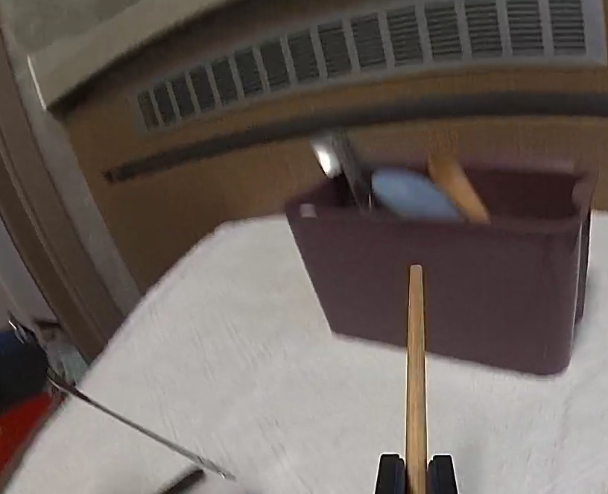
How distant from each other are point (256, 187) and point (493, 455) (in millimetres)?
457

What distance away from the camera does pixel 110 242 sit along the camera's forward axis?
0.81 metres

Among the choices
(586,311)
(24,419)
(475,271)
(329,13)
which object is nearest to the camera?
(475,271)

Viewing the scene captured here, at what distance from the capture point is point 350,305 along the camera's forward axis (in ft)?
1.01

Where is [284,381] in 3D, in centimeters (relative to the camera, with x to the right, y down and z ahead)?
(-1.5, 9.2, 31.0)

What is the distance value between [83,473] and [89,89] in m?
0.58

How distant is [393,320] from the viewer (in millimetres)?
287

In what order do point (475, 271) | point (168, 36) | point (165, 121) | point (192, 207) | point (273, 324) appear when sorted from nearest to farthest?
point (475, 271)
point (273, 324)
point (168, 36)
point (165, 121)
point (192, 207)

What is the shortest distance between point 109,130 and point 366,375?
59.1cm

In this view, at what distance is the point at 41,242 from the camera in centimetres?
70.1

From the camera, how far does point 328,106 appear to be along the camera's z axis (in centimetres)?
48.1

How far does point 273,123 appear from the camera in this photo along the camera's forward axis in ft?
1.74

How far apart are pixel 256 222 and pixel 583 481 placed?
481 mm

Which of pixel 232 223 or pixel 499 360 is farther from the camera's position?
pixel 232 223

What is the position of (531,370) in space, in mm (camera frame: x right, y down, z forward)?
(133, 70, 238)

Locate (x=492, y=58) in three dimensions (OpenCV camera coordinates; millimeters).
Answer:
(157, -180, 370)

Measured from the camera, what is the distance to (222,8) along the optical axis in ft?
1.56

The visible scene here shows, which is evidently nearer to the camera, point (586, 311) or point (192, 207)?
point (586, 311)

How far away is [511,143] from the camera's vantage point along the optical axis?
1.319 feet

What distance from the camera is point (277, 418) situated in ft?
0.92

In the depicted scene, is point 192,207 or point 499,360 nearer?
point 499,360

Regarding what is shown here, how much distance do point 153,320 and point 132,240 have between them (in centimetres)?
38.1

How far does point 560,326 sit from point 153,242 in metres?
0.68
